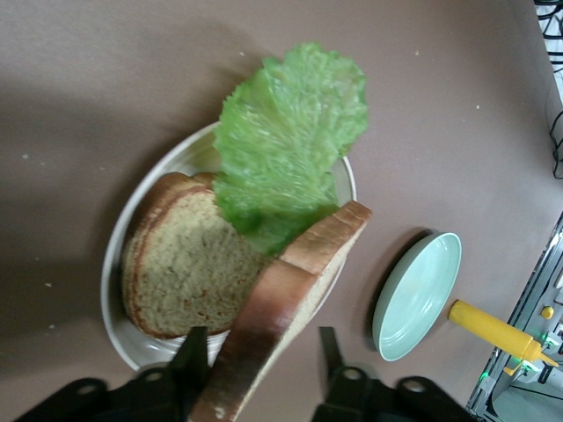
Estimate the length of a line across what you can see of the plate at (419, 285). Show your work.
Actual size ≈ 18.8 cm
Edges: (381, 353), (449, 233)
Apparent size = sqrt((449 - 381)^2 + (353 - 233)^2) = 138 px
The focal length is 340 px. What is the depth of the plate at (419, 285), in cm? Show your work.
Distance from the camera = focal length * actual size / apparent size = 340 * 18.8 / 138 = 46.3 cm
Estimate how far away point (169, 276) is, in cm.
19.2
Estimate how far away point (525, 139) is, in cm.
61.6
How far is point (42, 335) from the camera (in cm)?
18.2
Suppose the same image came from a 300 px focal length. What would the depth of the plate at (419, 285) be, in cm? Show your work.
Distance from the camera = focal length * actual size / apparent size = 300 * 18.8 / 138 = 40.9 cm
